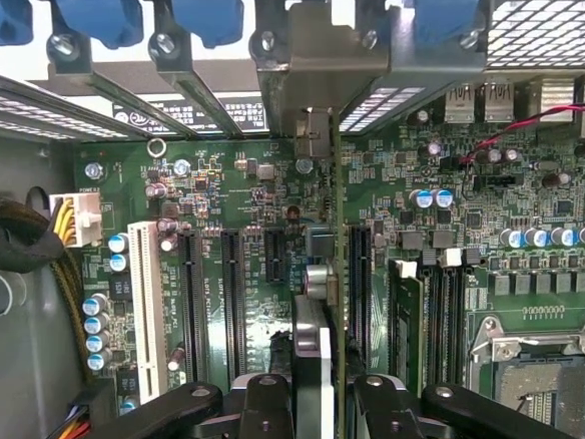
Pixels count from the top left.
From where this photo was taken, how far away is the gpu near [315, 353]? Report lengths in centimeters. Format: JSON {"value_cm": 11.9}
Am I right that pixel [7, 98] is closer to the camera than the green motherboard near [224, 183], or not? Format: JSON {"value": true}
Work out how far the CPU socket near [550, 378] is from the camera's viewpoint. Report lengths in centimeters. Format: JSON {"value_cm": 19.9}
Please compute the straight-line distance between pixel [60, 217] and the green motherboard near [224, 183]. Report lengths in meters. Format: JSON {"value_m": 0.071}
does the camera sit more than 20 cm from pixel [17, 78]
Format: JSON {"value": false}
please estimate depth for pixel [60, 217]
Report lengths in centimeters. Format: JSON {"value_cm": 15.9}
